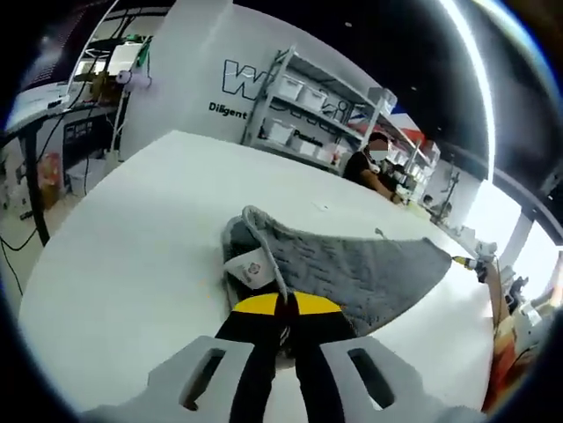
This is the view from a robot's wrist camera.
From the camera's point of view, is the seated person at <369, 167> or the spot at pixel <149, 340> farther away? seated person at <369, 167>
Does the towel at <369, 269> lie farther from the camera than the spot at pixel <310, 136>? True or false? false
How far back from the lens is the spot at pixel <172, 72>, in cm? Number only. 149
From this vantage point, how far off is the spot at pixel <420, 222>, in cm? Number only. 108
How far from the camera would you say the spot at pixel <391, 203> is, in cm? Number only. 120
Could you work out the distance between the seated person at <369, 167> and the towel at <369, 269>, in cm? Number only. 164
